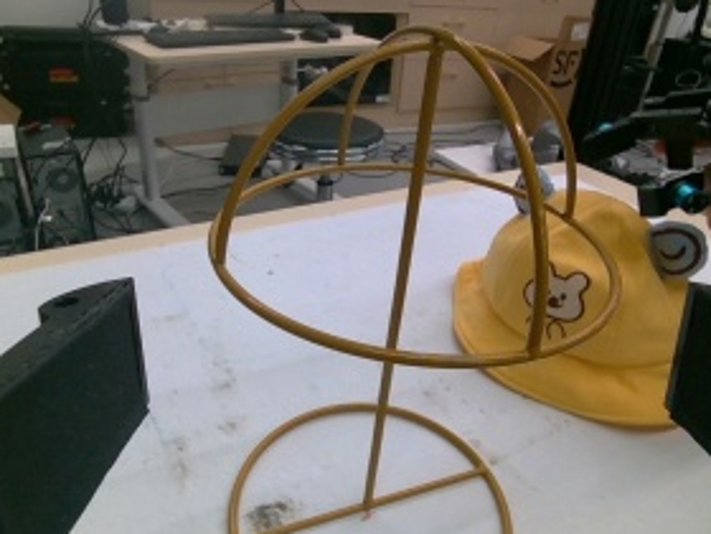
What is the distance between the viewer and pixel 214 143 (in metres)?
2.656

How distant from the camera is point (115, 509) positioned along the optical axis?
0.307 metres

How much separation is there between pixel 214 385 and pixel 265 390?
1.46 inches

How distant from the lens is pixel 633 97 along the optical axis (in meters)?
3.377

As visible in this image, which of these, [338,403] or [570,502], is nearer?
[570,502]

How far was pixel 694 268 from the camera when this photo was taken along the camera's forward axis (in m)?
0.383

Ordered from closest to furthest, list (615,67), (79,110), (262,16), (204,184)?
1. (615,67)
2. (262,16)
3. (204,184)
4. (79,110)

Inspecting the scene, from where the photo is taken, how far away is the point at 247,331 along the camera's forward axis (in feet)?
1.489

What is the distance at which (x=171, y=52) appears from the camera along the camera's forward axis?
1468mm

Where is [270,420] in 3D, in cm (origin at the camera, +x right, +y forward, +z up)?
(-5.8, 37.2, -10.4)

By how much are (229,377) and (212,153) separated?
2350 mm

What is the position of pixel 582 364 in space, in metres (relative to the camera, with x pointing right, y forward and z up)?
(0.166, 0.403, -0.072)

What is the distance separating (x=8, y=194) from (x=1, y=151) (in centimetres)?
16.4

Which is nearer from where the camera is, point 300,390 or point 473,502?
point 473,502

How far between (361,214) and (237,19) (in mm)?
1554

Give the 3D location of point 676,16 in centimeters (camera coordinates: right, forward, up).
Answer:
(207.8, 357.5, 162.0)

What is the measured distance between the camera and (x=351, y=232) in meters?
0.621

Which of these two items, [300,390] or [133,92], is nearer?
[300,390]

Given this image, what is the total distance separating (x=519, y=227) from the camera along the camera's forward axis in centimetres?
43.5

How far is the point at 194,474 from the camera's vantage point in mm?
331

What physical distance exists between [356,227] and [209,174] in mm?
1900

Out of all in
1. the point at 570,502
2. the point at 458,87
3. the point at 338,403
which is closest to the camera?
the point at 570,502

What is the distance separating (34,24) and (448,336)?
3.101 meters
